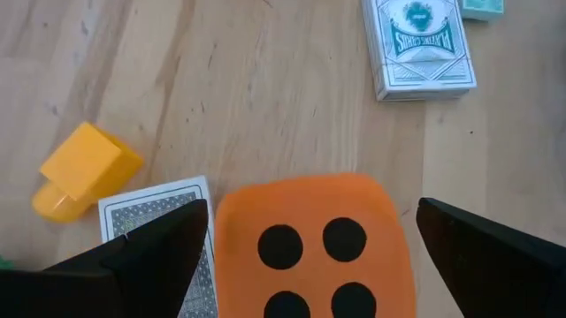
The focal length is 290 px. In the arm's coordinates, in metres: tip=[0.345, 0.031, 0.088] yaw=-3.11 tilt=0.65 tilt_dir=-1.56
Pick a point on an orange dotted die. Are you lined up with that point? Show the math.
Orange dotted die: at (315, 243)
Where the gripper would land if it went straight down: (297, 224)
Gap right in the image ≈ 0.002 m
Gap up in the image ≈ -0.013 m
Image right, in the arm's axes = (cos(yaw), sin(yaw)) = (cos(-3.11), sin(-3.11)) = (-1.000, -0.032)
Image up, in the arm's axes = (-sin(yaw), cos(yaw)) = (0.032, -1.000)
Move = gap right × image right + gap up × image up = 0.002 × (-1.000, -0.032) + (-0.013) × (0.032, -1.000) = (-0.002, 0.013) m
New position = tip + move = (0.345, 0.031) + (-0.002, 0.013) = (0.343, 0.044) m
Distance to move = √((-0.002)² + 0.013²) = 0.013 m
Lined up (within 0.02 m)? 0.013 < 0.02, so yes
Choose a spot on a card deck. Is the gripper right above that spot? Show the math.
Card deck: at (138, 213)
Where the gripper would land if it went straight down: (297, 224)
Gap right in the image ≈ -0.096 m
Gap up in the image ≈ 0.004 m
Image right, in the arm's axes = (cos(yaw), sin(yaw)) = (cos(-3.11), sin(-3.11)) = (-1.000, -0.032)
Image up, in the arm's axes = (-sin(yaw), cos(yaw)) = (0.032, -1.000)
Move = gap right × image right + gap up × image up = -0.096 × (-1.000, -0.032) + 0.004 × (0.032, -1.000) = (0.096, -0.001) m
New position = tip + move = (0.345, 0.031) + (0.096, -0.001) = (0.441, 0.030) m
Distance to move = √(0.096² + (-0.001)²) = 0.096 m
Lined up (within 0.02 m)? 0.096 ≥ 0.02, so no
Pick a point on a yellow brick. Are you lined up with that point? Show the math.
Yellow brick: at (81, 168)
Where the gripper would land if it went straight down: (297, 224)
Gap right in the image ≈ -0.125 m
Gap up in the image ≈ 0.028 m
Image right, in the arm's axes = (cos(yaw), sin(yaw)) = (cos(-3.11), sin(-3.11)) = (-1.000, -0.032)
Image up, in the arm's axes = (-sin(yaw), cos(yaw)) = (0.032, -1.000)
Move = gap right × image right + gap up × image up = -0.125 × (-1.000, -0.032) + 0.028 × (0.032, -1.000) = (0.126, -0.024) m
New position = tip + move = (0.345, 0.031) + (0.126, -0.024) = (0.471, 0.007) m
Distance to move = √(0.126² + (-0.024)²) = 0.128 m
Lined up (within 0.02 m)? 0.128 ≥ 0.02, so no
